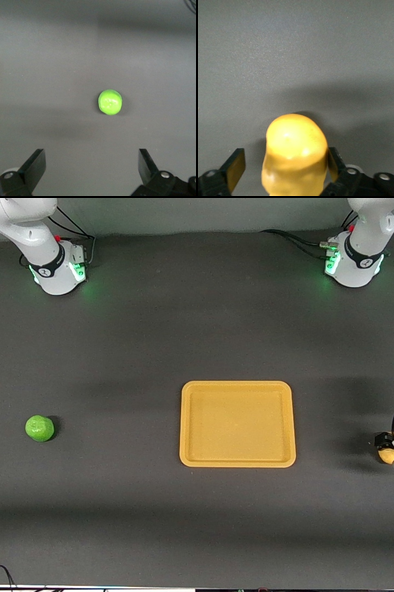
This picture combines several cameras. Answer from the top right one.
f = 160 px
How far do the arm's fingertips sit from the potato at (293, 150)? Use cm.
4.2
